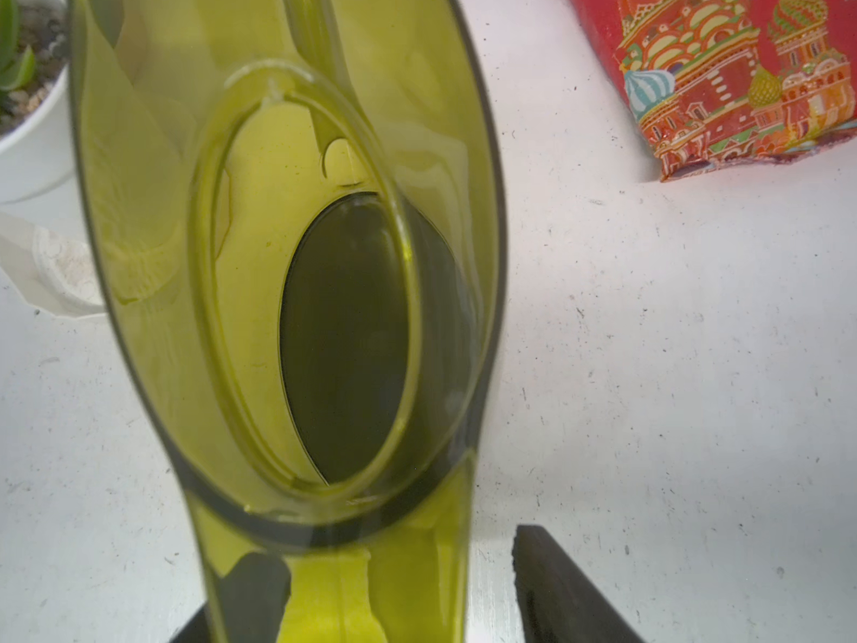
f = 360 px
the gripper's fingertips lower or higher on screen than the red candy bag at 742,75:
Lower.
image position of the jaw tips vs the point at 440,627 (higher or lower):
Higher.
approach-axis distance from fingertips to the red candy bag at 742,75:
163 millimetres.
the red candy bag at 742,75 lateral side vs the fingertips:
Right.
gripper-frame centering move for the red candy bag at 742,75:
Right: 180 millimetres / up: 116 millimetres.
